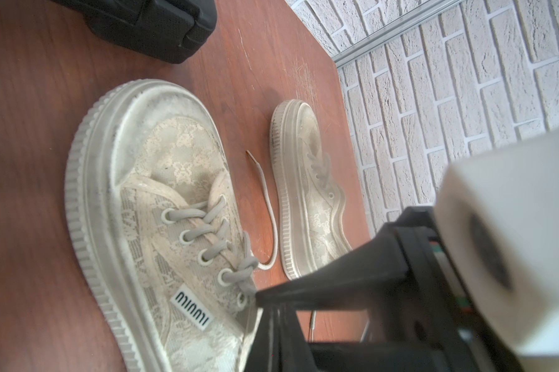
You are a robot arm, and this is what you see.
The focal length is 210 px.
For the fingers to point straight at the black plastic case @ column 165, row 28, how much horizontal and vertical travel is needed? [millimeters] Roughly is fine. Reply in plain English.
81 mm left and 118 mm up to line up with the black plastic case.
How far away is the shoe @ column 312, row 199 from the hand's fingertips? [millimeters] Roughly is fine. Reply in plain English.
About 179 mm.
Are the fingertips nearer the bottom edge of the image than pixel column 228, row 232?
Yes.
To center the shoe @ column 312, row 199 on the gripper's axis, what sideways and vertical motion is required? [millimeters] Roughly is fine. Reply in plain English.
To center the shoe @ column 312, row 199 on the tool axis, the gripper moves 41 mm right and 40 mm down.
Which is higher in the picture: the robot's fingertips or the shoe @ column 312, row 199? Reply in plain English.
In the picture, the shoe @ column 312, row 199 appears higher than the robot's fingertips.
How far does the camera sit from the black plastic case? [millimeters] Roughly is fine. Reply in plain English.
I'd say 147 mm.
